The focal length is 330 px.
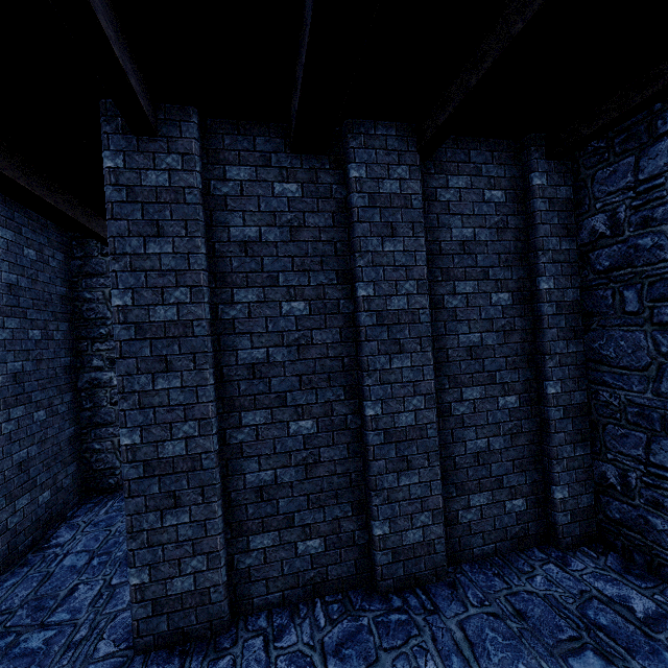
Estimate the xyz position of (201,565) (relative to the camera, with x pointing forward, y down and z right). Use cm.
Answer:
(373, 258, -148)

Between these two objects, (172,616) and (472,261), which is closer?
(172,616)

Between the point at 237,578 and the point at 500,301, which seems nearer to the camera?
the point at 237,578

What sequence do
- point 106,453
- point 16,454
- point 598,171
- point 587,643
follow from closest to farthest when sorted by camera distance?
point 587,643 < point 598,171 < point 16,454 < point 106,453

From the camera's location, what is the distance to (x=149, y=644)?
3605mm

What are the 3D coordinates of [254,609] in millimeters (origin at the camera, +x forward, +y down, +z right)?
(4035, 3323, -965)

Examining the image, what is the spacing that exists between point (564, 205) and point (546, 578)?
16.7ft

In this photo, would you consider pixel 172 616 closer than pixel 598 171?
Yes

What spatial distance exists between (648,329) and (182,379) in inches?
220

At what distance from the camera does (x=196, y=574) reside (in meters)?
3.72

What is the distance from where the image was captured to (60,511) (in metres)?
6.57

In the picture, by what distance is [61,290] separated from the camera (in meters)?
7.08

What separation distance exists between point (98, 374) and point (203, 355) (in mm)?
5493

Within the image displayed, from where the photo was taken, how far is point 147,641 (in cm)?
360

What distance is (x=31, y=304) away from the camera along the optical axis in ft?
20.1

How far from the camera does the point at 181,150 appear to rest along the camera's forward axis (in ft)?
12.4

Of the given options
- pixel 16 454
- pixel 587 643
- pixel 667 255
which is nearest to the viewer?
pixel 587 643

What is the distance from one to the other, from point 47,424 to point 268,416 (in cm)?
521

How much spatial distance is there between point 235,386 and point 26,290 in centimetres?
499

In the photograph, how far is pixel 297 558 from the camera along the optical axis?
416 centimetres

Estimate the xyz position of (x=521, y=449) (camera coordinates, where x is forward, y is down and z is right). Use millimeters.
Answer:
(4879, 1685, 2737)

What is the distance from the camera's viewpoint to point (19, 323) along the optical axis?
5.79 metres

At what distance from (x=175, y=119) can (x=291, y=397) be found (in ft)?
11.4
